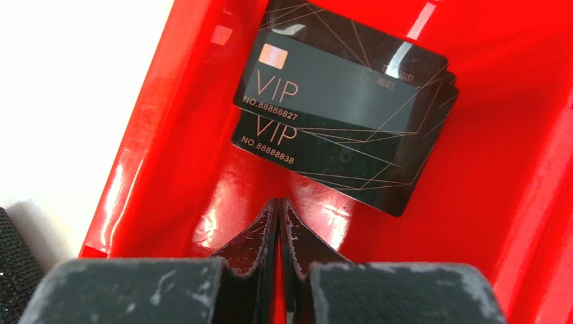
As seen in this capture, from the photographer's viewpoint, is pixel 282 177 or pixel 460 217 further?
pixel 282 177

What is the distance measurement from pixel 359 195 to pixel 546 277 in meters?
0.07

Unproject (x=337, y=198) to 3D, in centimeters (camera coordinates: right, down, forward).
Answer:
(2.7, 1.8, 15.6)

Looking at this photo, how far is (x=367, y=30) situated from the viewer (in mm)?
133

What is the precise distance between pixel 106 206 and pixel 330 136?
3.65 inches

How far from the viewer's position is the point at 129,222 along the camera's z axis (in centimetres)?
8.2

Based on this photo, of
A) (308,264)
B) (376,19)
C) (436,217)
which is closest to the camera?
(308,264)

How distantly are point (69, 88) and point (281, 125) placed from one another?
0.12 m

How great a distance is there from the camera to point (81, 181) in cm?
15.4

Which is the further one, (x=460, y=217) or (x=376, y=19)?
(x=376, y=19)

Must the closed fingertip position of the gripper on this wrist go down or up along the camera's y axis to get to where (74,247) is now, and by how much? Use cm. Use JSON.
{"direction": "down", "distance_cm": 2.4}

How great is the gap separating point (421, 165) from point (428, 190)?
0.01 meters

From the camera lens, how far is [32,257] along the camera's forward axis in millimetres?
146

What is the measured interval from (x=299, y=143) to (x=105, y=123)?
10.4 cm

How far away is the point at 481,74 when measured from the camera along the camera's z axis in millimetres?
120

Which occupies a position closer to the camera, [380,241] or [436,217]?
[436,217]

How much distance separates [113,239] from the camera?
8.1 cm

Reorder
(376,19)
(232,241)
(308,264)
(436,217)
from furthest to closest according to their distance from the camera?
(376,19), (436,217), (232,241), (308,264)

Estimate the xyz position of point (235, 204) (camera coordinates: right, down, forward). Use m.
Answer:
(-0.027, 0.021, 0.155)

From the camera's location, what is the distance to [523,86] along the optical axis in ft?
0.32

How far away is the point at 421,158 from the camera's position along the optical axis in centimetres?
13.6

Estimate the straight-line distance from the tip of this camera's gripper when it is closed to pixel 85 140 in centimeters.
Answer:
10.8

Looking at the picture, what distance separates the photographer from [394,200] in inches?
5.47

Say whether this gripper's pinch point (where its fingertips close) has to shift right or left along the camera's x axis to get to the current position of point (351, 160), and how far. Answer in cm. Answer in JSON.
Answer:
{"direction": "right", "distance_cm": 3.4}

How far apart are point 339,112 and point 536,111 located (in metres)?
0.07

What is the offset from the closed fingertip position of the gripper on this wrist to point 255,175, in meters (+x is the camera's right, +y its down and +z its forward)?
(-0.012, -0.014, 0.005)

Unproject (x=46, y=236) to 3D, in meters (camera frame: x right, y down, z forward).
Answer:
(-0.128, 0.039, 0.154)
